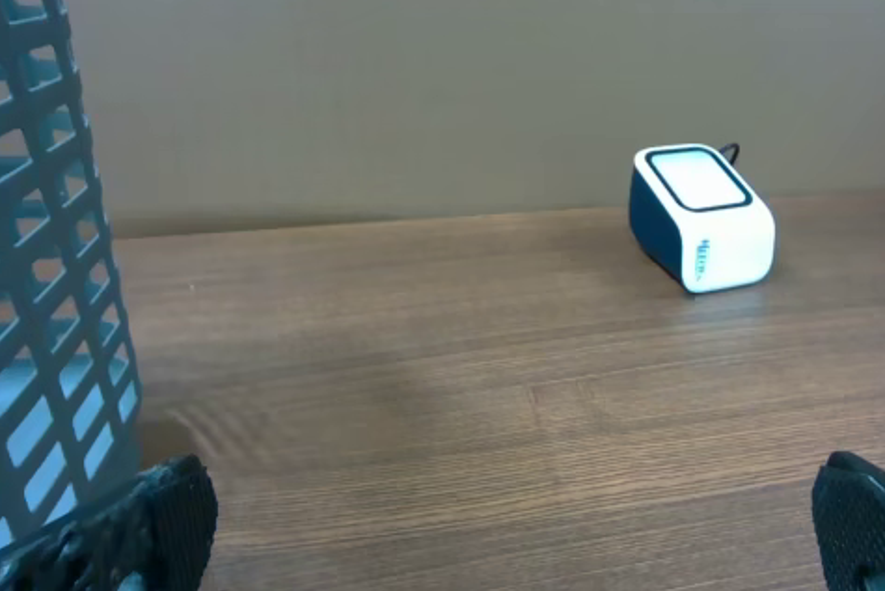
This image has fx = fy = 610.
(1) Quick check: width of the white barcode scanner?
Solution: 0.120 m.
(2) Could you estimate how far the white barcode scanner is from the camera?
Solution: 0.475 m.
